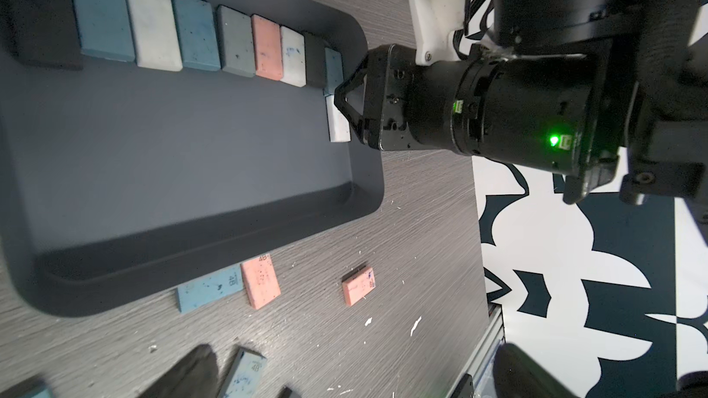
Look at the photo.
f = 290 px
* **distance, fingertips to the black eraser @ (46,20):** 22.0 centimetres
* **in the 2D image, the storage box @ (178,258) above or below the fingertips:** above
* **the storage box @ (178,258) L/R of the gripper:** left
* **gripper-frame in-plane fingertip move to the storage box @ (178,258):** 11.7 centimetres to the left and 3.6 centimetres down
